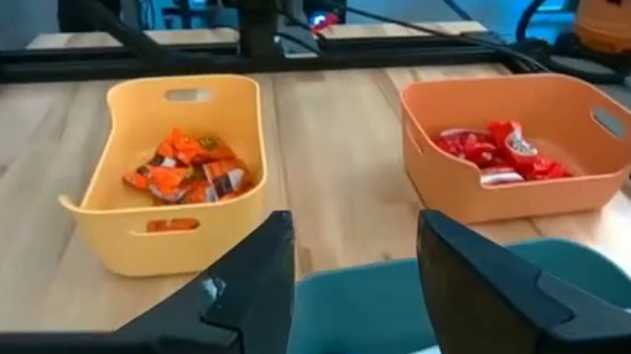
camera distance: the red wrappers at (492,151) less than the teal basket at (589,271)? True or false?
=> false
Taking 0.6 m as the threshold, is point (316,329) beyond it from the camera? True or false?
=> false
Camera-to-point (378,53) range, in m? Tell me briefly.
=> 0.691 m from the camera.
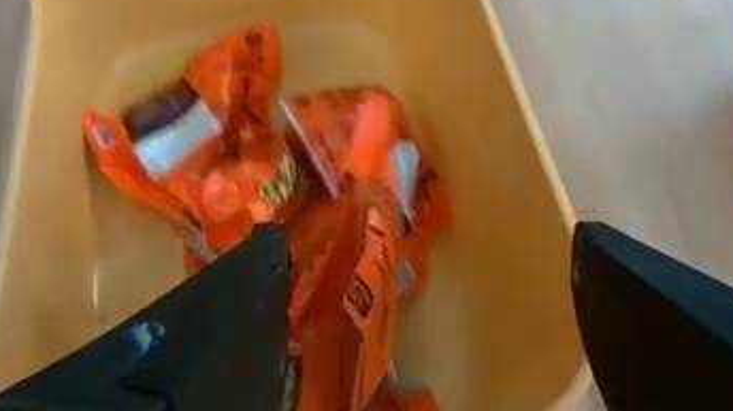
camera distance: point (126,346) less than the yellow bin at (495,128)? True or false?
=> true
Taking 0.2 m as the threshold, is point (246,369) beyond it from the camera? True or false?
=> false
Camera-to-point (341,290) range, in m? Tell me briefly.
=> 0.189 m from the camera.
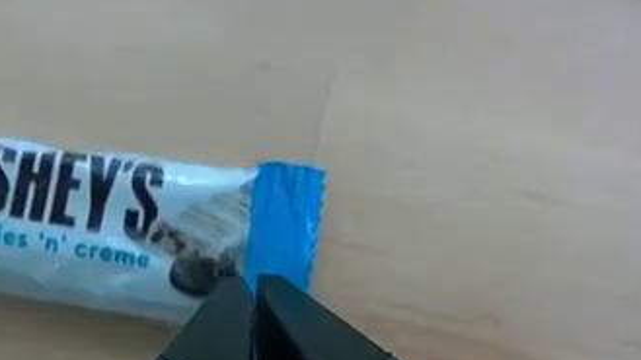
Taking 0.06 m as the threshold, is the blue-and-white bar at (49,207) beyond it from the camera? True or false?
=> true
Camera-to-point (47,98) range, in m? Tell me briefly.
=> 0.118 m from the camera.
